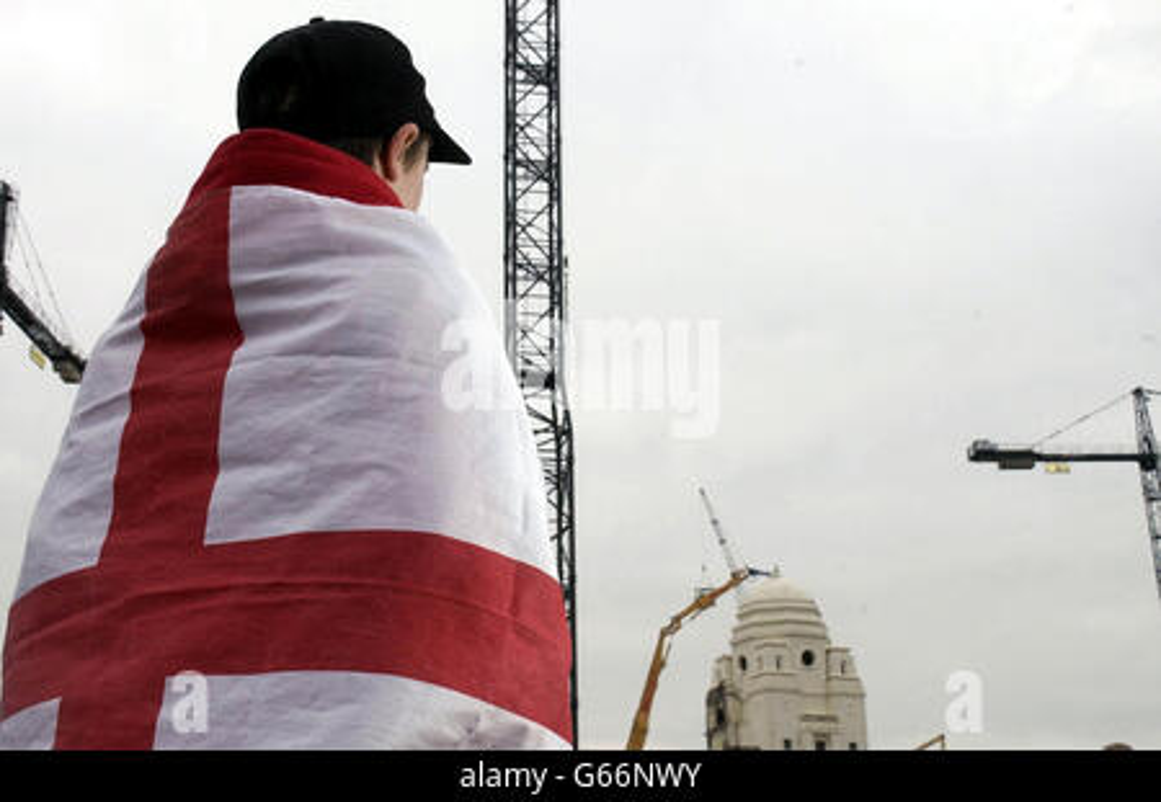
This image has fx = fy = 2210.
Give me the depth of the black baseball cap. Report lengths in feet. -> Seen from the camera, the black baseball cap lies at a depth of 6.9 feet.
